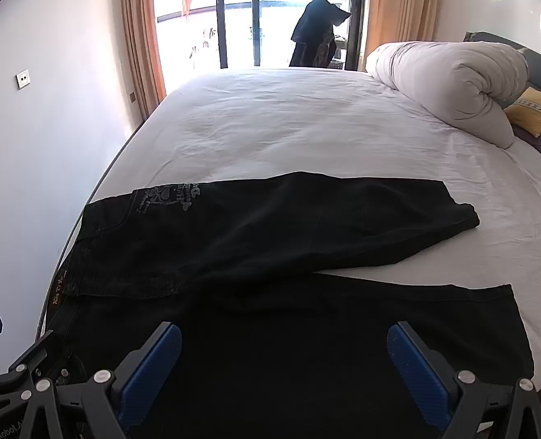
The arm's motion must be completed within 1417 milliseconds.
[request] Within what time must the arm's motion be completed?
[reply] 1417 milliseconds
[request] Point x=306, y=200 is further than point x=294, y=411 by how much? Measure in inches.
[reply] Along the optical axis, point x=306, y=200 is offset behind point x=294, y=411 by 9.3 in.
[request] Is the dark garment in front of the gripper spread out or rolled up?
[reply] It is spread out flat.
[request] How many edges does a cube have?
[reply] Twelve edges
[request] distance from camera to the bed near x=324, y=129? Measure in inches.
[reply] The range from the camera to the bed near x=324, y=129 is 26.6 in.
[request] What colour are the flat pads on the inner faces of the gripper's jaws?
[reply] Dark blue
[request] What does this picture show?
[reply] A gripper's two jaws reach towards a dark long-sleeved garment spread out on a bed with a white sheet, in a room with a curtained window.
